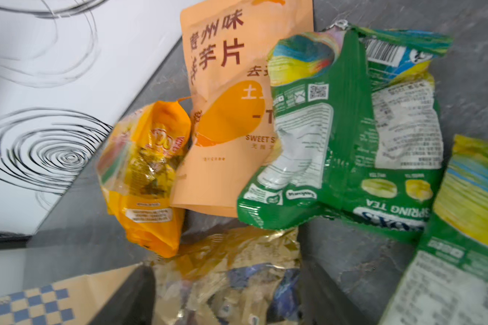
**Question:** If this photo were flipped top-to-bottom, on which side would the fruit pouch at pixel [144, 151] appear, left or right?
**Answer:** left

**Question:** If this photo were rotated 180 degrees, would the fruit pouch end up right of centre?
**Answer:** yes

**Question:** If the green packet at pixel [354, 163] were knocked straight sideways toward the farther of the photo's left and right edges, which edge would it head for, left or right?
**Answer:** left

